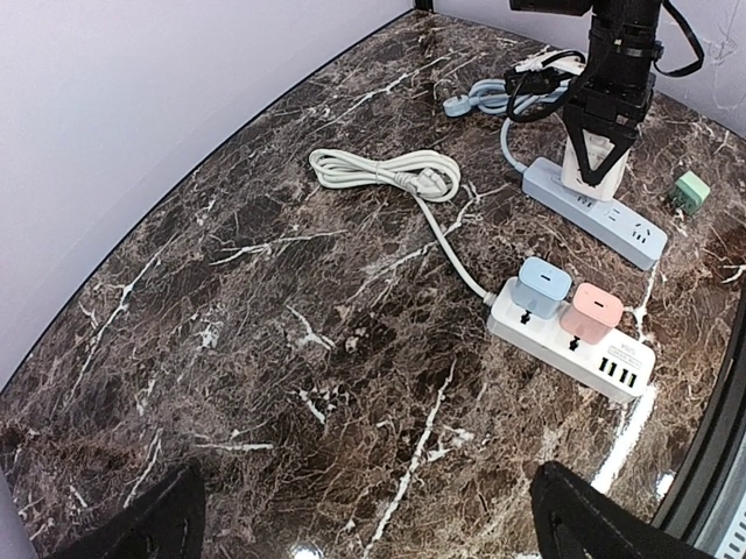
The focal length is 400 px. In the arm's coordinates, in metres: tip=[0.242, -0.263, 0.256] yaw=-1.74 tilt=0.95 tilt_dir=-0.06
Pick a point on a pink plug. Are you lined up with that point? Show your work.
Pink plug: pixel (591, 317)
Where the gripper would land if lowered vertically: (418, 490)
Error right in the image: about 0.146 m
Error up in the image: about 0.111 m
Image right, in the arm's axes = (cos(yaw), sin(yaw)) = (cos(-1.74), sin(-1.74)) = (-0.168, -0.986)
Image up, in the arm's axes = (-sin(yaw), cos(yaw)) = (0.986, -0.168)
Move = error right * image right + error up * image up = 0.146 * (-0.168, -0.986) + 0.111 * (0.986, -0.168) = (0.085, -0.163) m
Goal = tip + move = (0.242, -0.263) + (0.085, -0.163) = (0.327, -0.426) m
Distance to move = sqrt(0.085^2 + (-0.163)^2) = 0.184 m
Lined up (within 0.02 m)? 0.184 >= 0.02, so no
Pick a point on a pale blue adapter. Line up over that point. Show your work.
Pale blue adapter: pixel (542, 285)
Where the gripper would land if lowered vertically: (418, 490)
Error right in the image: about 0.112 m
Error up in the image: about 0.143 m
Image right, in the arm's axes = (cos(yaw), sin(yaw)) = (cos(-1.74), sin(-1.74)) = (-0.168, -0.986)
Image up, in the arm's axes = (-sin(yaw), cos(yaw)) = (0.986, -0.168)
Move = error right * image right + error up * image up = 0.112 * (-0.168, -0.986) + 0.143 * (0.986, -0.168) = (0.122, -0.134) m
Goal = tip + move = (0.242, -0.263) + (0.122, -0.134) = (0.364, -0.397) m
Distance to move = sqrt(0.122^2 + (-0.134)^2) = 0.181 m
Lined up before moving (within 0.02 m)? 0.181 >= 0.02, so no
